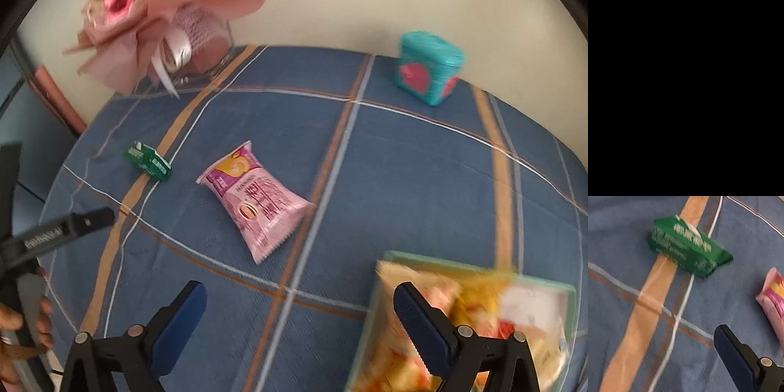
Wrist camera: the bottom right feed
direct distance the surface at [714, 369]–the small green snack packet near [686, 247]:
5.0 inches
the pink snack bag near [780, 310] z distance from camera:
7.5 inches
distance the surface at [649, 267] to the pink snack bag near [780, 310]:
6.5 inches
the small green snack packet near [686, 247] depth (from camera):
6.0 inches
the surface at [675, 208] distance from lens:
8.1 inches
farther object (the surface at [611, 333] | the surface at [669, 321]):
the surface at [669, 321]
